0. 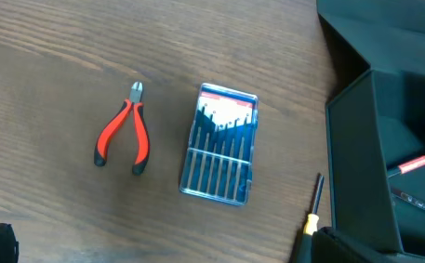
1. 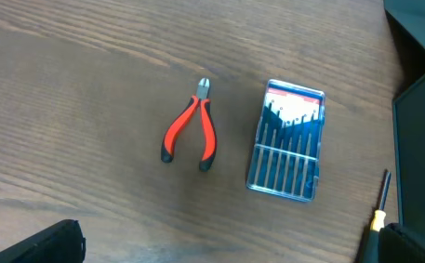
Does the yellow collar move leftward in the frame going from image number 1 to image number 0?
yes
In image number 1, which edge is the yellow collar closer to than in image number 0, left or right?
right
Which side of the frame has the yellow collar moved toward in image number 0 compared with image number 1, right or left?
left
